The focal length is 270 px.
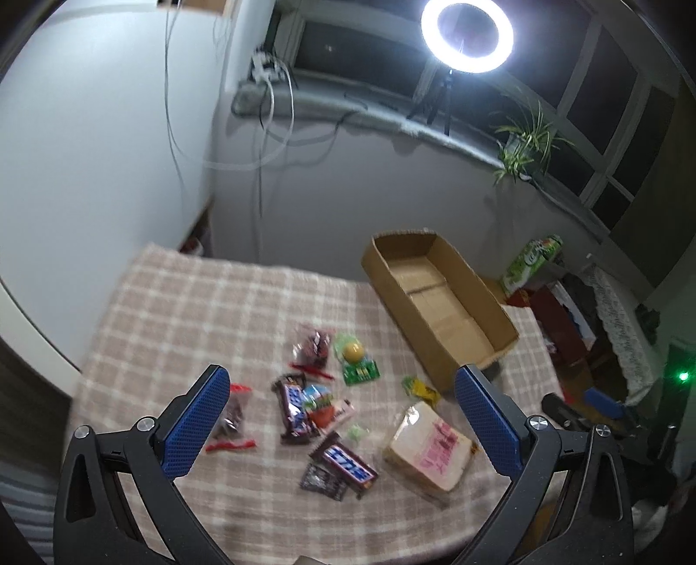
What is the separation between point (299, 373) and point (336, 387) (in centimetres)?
4.8

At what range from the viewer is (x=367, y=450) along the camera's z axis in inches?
10.41

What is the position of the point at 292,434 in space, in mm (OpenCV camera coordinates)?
(-53, 153, 247)

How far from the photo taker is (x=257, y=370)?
11.62 inches

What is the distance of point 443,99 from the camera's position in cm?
57.1

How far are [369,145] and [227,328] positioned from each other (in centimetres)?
55.9

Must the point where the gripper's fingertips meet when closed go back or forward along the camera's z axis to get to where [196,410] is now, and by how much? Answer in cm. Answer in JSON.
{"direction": "back", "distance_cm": 5.5}

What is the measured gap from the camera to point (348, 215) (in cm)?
78.1

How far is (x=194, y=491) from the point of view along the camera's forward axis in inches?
7.09

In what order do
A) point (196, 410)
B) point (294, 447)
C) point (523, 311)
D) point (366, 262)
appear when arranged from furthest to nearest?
point (523, 311)
point (366, 262)
point (294, 447)
point (196, 410)

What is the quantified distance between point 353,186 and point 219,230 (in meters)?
0.46

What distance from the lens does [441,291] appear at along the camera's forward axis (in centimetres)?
47.0

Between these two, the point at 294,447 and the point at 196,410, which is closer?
the point at 196,410

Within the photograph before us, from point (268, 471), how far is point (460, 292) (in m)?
0.42

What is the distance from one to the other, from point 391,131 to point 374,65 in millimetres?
827

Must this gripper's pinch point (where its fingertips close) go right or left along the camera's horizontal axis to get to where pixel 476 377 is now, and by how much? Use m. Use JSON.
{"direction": "right", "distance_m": 0.052}

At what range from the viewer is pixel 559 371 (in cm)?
75.3

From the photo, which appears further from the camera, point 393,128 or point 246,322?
point 393,128

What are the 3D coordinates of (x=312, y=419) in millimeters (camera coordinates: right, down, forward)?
(-34, 141, 263)

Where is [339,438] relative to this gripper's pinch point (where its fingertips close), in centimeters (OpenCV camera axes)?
(-0.4, 13.3, 13.6)

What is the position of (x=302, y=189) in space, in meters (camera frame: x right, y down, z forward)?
(-0.114, -0.279, 0.714)

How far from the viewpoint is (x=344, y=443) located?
0.868 ft

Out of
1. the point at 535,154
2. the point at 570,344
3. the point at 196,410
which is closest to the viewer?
the point at 196,410

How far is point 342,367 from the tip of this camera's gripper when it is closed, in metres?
0.21

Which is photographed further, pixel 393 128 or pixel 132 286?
pixel 393 128

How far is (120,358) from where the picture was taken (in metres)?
0.24

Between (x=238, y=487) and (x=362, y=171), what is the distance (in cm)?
72.0
